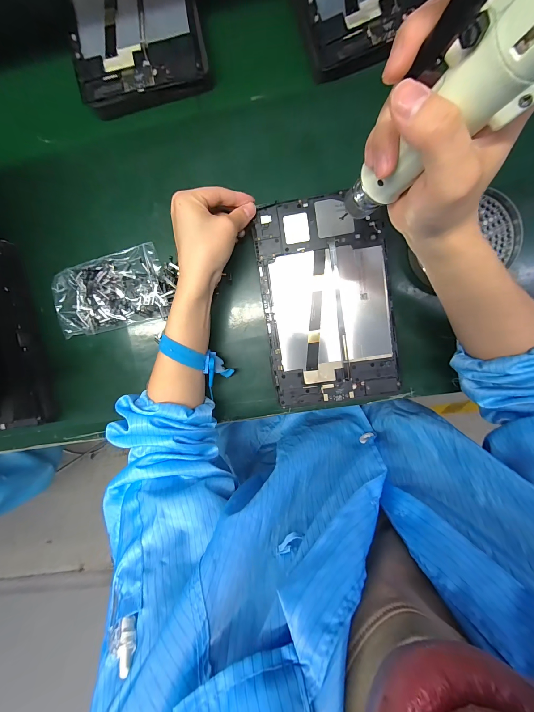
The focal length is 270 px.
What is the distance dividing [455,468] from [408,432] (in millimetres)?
69

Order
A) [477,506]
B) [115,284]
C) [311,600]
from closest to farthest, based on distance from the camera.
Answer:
[311,600] < [477,506] < [115,284]

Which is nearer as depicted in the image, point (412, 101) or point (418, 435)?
point (412, 101)

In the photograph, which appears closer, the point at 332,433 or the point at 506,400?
the point at 506,400

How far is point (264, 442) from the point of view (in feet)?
1.580

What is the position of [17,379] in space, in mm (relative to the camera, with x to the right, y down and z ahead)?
(-328, 31, 351)

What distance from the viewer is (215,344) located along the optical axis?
0.367 meters

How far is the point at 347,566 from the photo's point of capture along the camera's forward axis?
17.2cm

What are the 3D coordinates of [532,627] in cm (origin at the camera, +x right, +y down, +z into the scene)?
(14.7, 15.0, 14.8)

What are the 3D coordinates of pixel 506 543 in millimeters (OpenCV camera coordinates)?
(183, 143, 204)

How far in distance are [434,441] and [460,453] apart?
3.5 cm

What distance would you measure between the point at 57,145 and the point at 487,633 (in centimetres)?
63.3

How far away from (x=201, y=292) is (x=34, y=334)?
0.888ft

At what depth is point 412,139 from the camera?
5.26 inches

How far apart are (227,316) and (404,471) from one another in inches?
11.17

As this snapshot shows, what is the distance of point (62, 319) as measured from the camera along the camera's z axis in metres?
0.351

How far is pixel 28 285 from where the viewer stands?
36.6cm

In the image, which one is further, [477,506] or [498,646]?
[477,506]

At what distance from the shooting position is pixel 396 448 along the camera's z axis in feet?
1.075

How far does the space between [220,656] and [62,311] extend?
1.272 feet

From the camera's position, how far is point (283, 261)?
32.1 cm

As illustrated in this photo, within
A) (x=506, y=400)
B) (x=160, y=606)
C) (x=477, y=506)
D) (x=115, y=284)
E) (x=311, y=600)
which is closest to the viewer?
(x=311, y=600)

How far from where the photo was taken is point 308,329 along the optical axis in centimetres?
32.9
